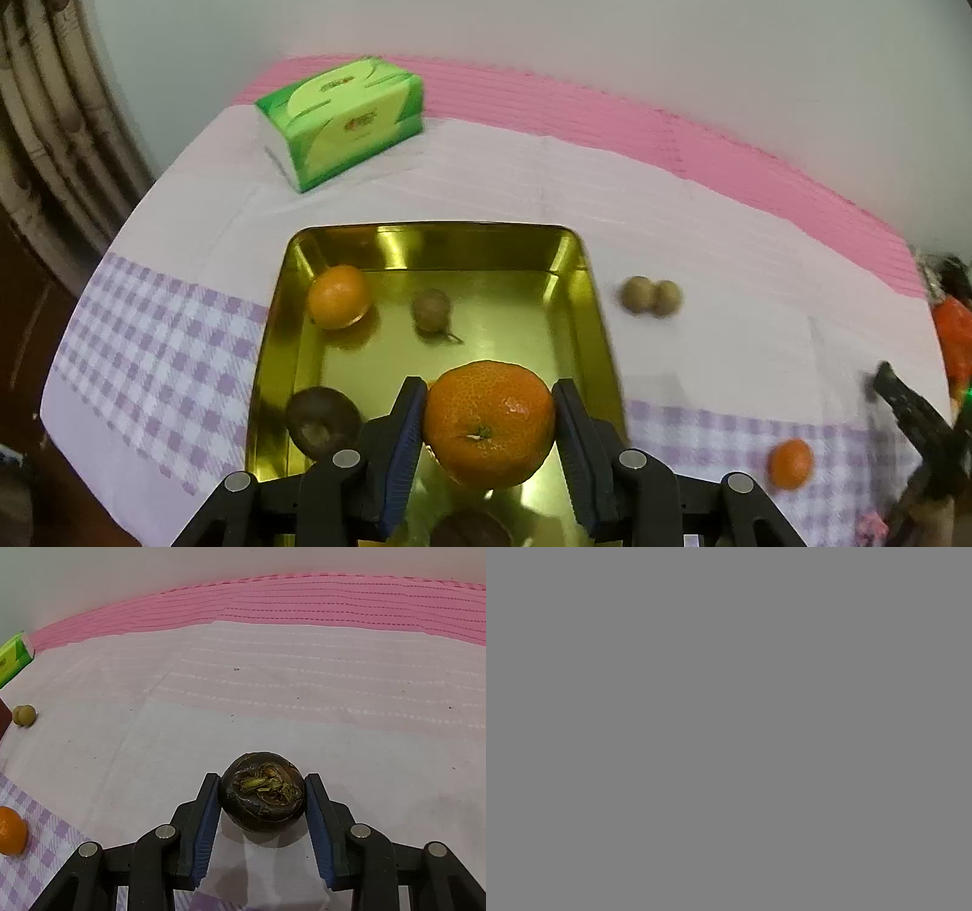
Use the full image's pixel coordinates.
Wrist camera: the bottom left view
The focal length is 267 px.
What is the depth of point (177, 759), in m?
0.166
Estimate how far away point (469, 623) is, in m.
0.228
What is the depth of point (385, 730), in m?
0.157
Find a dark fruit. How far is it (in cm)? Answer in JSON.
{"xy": [262, 796], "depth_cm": 10.3}
